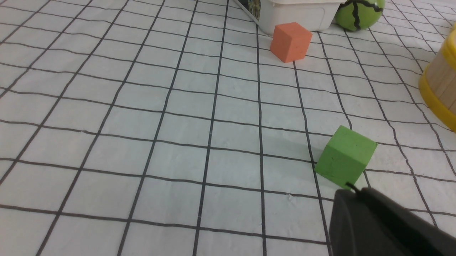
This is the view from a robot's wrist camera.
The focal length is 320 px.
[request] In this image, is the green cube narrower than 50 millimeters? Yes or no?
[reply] Yes.
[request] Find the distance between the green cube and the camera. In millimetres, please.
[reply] 265 millimeters.
